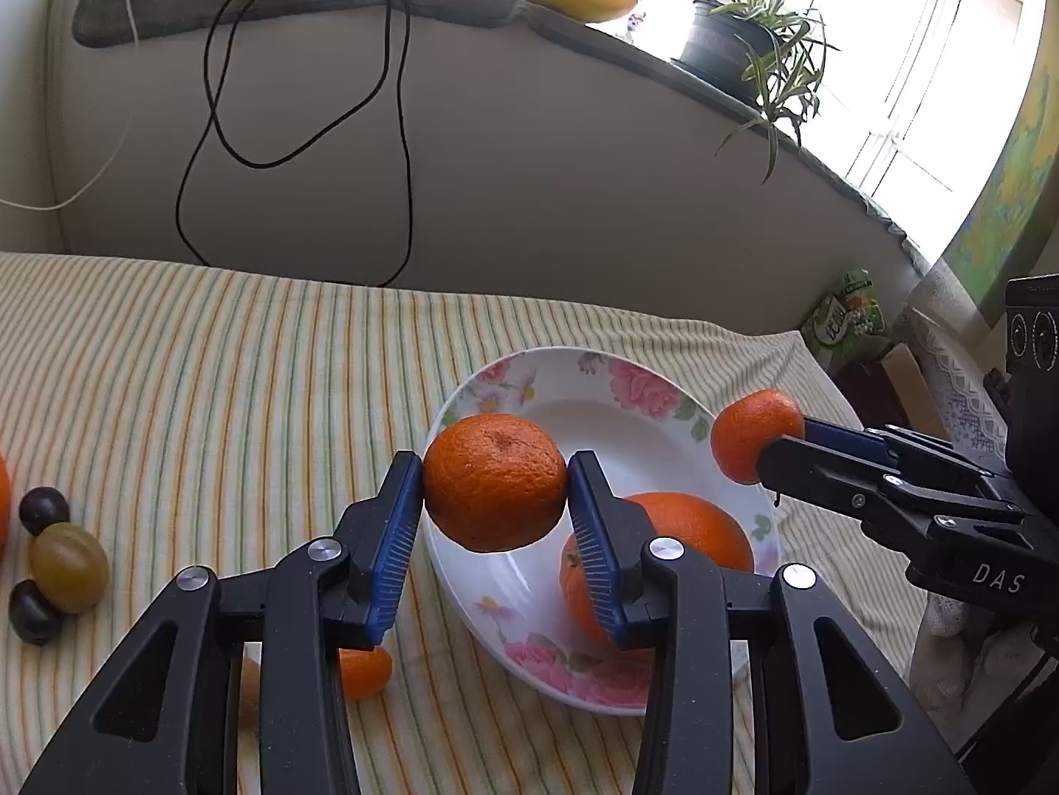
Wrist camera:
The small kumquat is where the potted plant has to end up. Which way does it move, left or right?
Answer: left
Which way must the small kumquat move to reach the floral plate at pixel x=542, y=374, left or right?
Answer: right
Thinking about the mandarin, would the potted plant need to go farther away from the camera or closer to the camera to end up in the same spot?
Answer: closer
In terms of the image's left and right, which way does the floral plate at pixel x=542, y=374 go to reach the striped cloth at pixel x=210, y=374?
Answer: left
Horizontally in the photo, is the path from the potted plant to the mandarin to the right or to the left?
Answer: left
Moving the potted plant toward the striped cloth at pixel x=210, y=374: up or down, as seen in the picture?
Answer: down
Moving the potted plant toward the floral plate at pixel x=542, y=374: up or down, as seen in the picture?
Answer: down
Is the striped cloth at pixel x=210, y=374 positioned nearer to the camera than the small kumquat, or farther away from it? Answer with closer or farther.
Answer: farther
